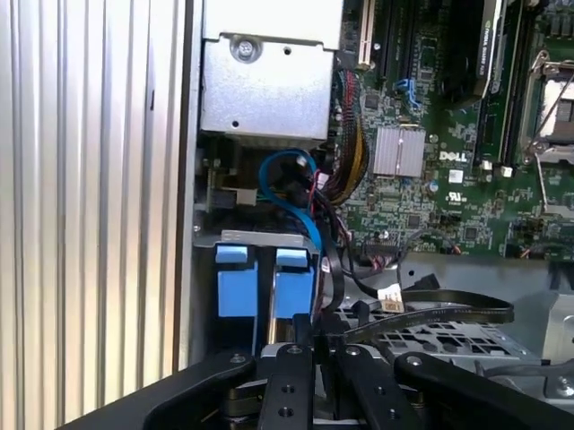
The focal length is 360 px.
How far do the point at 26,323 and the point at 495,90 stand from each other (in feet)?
1.609

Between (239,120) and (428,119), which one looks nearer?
(239,120)

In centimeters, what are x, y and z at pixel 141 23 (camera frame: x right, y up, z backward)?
(-13.3, 17.8, -31.9)

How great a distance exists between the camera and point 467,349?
27.7 centimetres

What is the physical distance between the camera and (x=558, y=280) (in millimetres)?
362

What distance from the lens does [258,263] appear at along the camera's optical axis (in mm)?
203

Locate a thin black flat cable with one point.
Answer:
[430, 313]

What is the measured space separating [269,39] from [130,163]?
0.218 meters

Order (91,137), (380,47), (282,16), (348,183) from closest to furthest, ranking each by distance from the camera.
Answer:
(282,16)
(348,183)
(380,47)
(91,137)

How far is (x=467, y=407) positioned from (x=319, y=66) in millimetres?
151

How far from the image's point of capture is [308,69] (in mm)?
172

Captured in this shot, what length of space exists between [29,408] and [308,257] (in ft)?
1.190

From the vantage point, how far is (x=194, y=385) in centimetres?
9.5

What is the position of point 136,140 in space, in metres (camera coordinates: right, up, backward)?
(-0.142, 0.074, -0.332)

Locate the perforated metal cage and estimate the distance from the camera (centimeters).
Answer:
[448,340], 29.2 centimeters

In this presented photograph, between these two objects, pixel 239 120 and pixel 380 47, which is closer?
pixel 239 120

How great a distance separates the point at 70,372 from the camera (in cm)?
35.7

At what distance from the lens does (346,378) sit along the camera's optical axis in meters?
0.100

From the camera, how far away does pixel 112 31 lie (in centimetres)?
31.9
